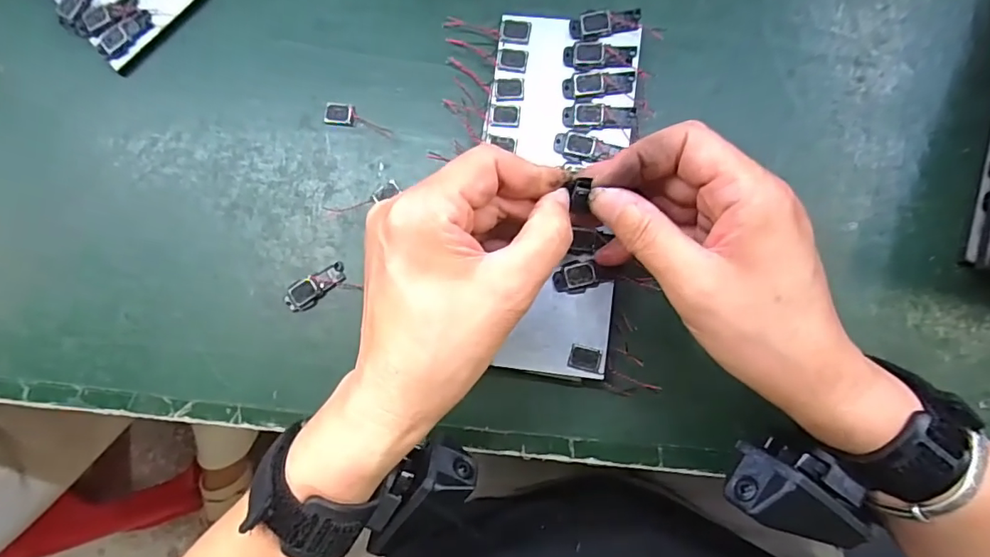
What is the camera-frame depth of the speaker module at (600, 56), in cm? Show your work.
Edges: (563, 56), (636, 56)
Actual size parallel to the image plane ≈ 4.1 cm
Size in the image = 636 - 563 = 73 px
Focal length ≈ 530 px
Depth = focal length · actual size / size in the image = 530 · 4.1 / 73 = 29.8 cm
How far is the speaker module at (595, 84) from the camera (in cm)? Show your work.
Edges: (562, 88), (634, 81)
Actual size parallel to the image plane ≈ 4.1 cm
Size in the image = √((634 - 562)² + (88 - 81)²) = 72 px
Depth = focal length · actual size / size in the image = 530 · 4.1 / 72 = 30.2 cm
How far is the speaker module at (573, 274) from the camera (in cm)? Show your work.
Edges: (552, 279), (599, 279)
Actual size parallel to the image plane ≈ 2.6 cm
Size in the image = 599 - 552 = 47 px
Depth = focal length · actual size / size in the image = 530 · 2.6 / 47 = 29.3 cm
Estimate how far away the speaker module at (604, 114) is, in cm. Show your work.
Edges: (562, 116), (637, 116)
Actual size parallel to the image plane ≈ 4.2 cm
Size in the image = 637 - 562 = 75 px
Depth = focal length · actual size / size in the image = 530 · 4.2 / 75 = 29.7 cm
